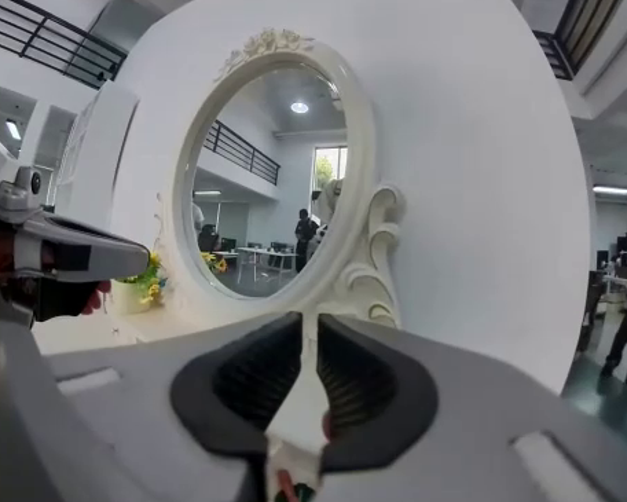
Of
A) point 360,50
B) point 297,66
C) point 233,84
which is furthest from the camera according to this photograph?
point 233,84

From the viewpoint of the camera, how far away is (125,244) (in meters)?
0.13

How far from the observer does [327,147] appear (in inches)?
14.14

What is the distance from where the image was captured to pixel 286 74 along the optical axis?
38.7 cm

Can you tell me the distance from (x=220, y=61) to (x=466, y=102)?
69.5 centimetres

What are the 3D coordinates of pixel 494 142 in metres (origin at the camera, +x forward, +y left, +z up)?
(0.248, -0.300, 0.163)

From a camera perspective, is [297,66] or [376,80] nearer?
[376,80]

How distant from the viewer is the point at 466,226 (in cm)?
27.2

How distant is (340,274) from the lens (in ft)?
1.06

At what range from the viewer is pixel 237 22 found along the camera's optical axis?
43.7 centimetres

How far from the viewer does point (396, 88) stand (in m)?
0.29

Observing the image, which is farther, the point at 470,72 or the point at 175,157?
the point at 175,157

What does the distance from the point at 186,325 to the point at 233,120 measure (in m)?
0.54

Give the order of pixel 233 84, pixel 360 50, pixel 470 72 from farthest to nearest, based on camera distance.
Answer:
pixel 233 84 > pixel 360 50 > pixel 470 72

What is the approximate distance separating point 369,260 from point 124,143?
1599mm

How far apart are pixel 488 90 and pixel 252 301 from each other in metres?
0.59

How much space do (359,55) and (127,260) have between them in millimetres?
496

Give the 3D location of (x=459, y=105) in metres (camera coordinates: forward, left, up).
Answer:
(0.258, -0.256, 0.237)

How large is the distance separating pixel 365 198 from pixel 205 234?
1.288ft

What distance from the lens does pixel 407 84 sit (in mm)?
281

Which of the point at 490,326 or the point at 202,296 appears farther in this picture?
the point at 202,296

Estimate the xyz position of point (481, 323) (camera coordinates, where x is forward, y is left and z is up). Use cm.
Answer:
(26.7, -25.1, -12.0)

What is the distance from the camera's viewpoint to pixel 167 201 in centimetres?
48.0
